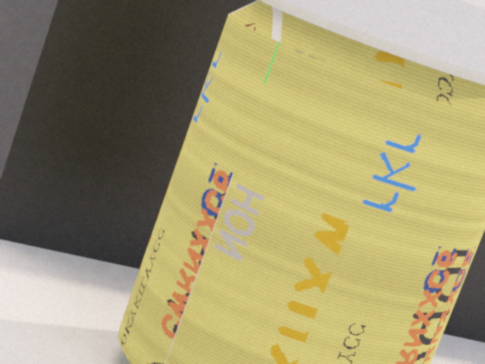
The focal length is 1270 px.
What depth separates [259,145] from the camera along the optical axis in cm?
23.4

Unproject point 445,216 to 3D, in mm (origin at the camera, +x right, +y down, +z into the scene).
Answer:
(38, 6, 236)

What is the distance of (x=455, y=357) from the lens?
361 mm

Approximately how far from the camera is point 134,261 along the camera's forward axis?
336 millimetres

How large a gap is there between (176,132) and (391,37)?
112mm

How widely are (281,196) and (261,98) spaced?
1.8cm

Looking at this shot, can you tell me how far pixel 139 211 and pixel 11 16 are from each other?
63mm

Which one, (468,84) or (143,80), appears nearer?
(468,84)

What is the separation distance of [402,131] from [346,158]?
0.011 meters

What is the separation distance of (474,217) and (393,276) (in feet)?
0.068

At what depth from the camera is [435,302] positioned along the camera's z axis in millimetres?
244

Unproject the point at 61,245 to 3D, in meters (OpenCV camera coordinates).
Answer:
(-0.047, 0.016, 0.327)

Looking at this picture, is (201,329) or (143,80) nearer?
(201,329)

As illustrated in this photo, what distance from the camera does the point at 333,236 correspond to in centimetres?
23.1

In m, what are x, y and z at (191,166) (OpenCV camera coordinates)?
(-0.010, -0.003, 0.248)

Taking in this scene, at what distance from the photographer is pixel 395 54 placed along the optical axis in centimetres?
22.9

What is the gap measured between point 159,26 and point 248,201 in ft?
0.316

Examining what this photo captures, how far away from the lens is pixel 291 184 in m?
0.231

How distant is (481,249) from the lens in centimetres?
37.8

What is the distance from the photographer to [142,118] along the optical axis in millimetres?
324
